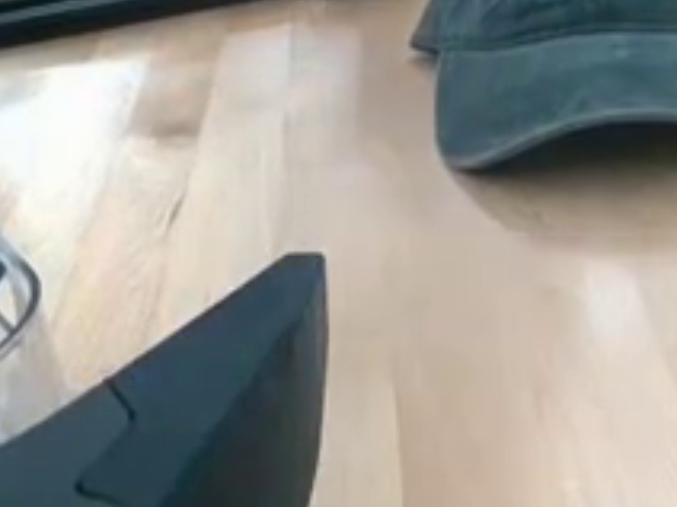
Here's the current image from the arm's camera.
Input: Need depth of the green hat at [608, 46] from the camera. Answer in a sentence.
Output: It's 46.4 centimetres away.
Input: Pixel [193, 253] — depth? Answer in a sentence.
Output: That's 47.9 centimetres.
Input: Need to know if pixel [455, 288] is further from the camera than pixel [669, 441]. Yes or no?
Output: yes
